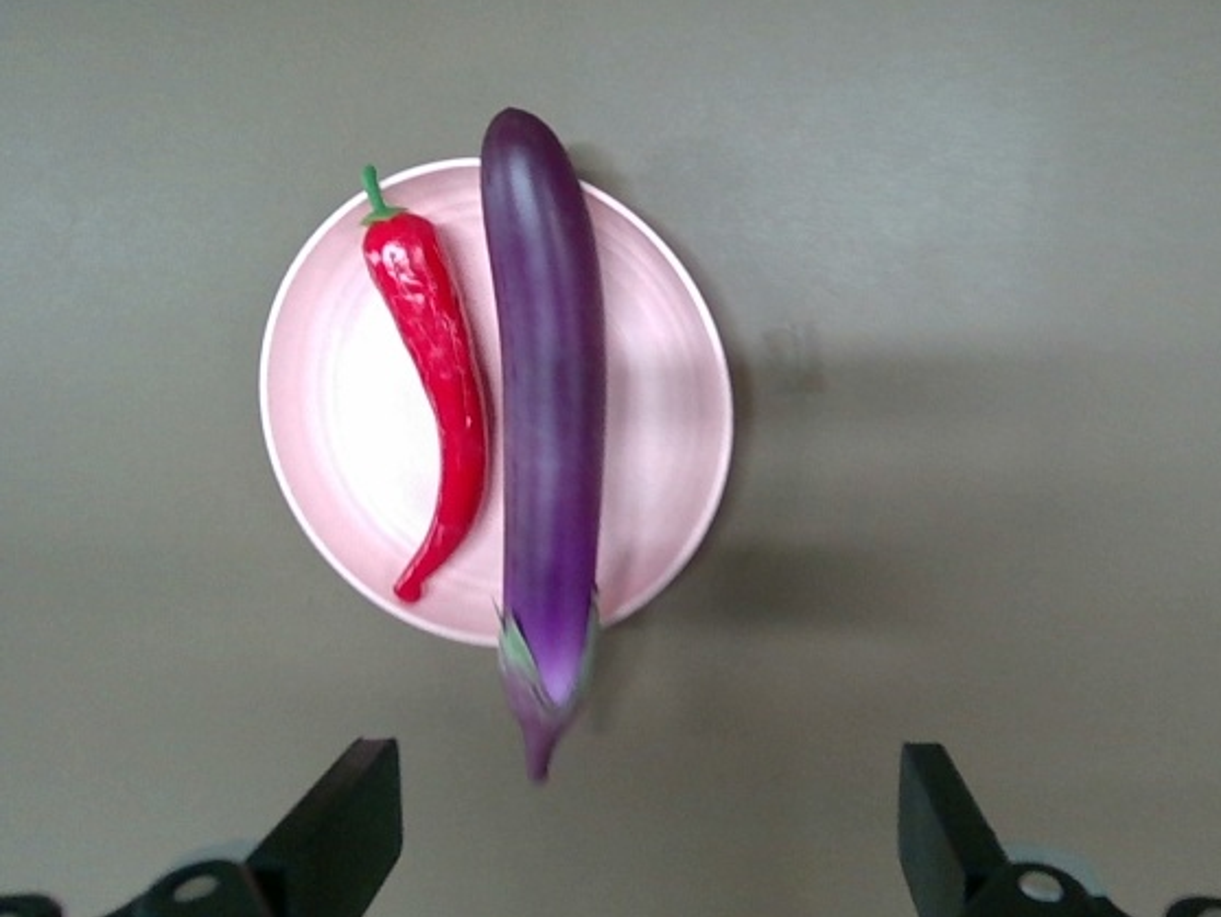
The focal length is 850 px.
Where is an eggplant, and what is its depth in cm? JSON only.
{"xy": [548, 430], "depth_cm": 29.9}
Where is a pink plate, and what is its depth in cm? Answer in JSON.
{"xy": [340, 419], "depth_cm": 36.2}
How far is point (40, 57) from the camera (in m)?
0.363
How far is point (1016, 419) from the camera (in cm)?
33.8
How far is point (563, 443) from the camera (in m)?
0.301
